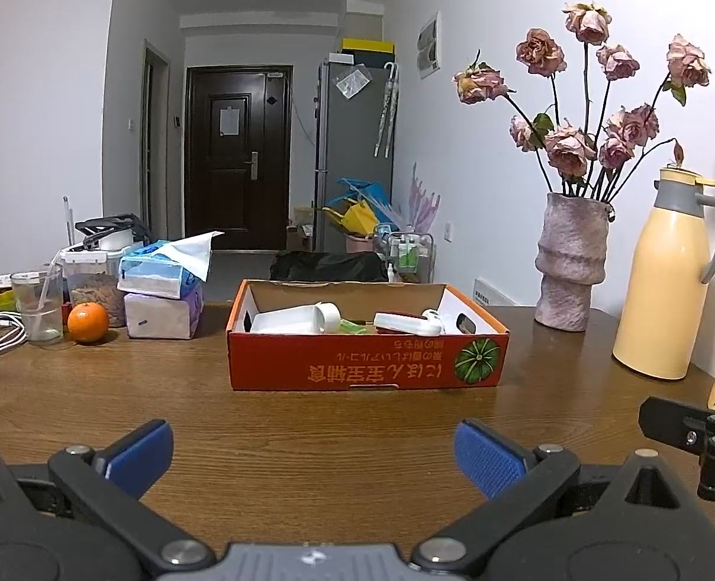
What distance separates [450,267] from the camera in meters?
2.067

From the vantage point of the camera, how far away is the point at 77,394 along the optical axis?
41.5 centimetres

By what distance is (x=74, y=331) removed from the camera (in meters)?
0.531

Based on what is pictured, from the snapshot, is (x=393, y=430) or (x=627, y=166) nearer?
(x=393, y=430)

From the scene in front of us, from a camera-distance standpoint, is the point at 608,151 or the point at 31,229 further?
the point at 31,229

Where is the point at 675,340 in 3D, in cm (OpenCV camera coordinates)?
(47.5, 6.6, 53.1)

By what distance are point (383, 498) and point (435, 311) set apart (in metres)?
0.432

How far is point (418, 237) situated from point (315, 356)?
1.851m

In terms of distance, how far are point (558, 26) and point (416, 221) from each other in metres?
1.582

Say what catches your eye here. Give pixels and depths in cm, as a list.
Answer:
- orange cardboard box [365,372]: 48.4 cm
- wooden table [306,429]: 40.9 cm

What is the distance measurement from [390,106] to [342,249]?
1102mm

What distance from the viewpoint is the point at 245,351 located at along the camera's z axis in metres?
0.454

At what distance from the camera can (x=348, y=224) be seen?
2850 millimetres

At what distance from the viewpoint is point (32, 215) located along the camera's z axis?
2327mm

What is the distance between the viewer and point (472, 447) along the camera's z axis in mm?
126

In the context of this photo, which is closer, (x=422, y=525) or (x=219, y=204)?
(x=422, y=525)

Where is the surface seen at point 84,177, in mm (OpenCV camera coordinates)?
(-1711, -748, 2364)

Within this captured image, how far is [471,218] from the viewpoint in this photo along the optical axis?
1.832 meters
